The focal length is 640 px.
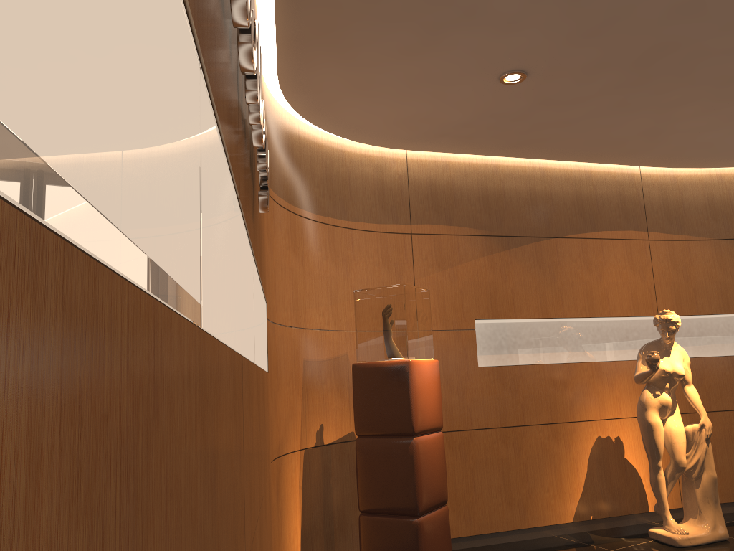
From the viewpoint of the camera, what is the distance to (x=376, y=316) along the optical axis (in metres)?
4.31

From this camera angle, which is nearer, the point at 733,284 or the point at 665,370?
the point at 665,370

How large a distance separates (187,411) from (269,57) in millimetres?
3550

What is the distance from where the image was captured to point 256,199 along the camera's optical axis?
8.99ft

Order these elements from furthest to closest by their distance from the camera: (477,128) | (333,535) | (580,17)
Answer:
(477,128)
(333,535)
(580,17)

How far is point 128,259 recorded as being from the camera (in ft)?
1.60

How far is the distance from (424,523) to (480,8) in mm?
3048

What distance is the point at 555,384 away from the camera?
5.61 meters

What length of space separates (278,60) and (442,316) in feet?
8.35

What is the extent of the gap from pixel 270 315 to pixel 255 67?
2.42 meters

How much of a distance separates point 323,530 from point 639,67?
379cm

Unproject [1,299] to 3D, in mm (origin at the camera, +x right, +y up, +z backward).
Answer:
(-148, -10, -257)

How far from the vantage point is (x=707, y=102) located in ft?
15.6

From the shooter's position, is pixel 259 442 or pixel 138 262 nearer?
pixel 138 262

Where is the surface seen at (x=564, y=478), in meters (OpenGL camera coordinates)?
(1.70, -1.75, -5.48)

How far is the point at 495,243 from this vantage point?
5671 millimetres

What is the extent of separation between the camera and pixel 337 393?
4788 millimetres

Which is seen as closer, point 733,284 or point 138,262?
point 138,262

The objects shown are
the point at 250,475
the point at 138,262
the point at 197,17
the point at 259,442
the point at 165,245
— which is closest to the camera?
the point at 138,262

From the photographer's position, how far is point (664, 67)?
418 centimetres

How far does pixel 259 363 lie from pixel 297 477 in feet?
6.02

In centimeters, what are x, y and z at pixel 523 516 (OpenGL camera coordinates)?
(131, -201, -530)

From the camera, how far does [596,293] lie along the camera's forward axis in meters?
5.90
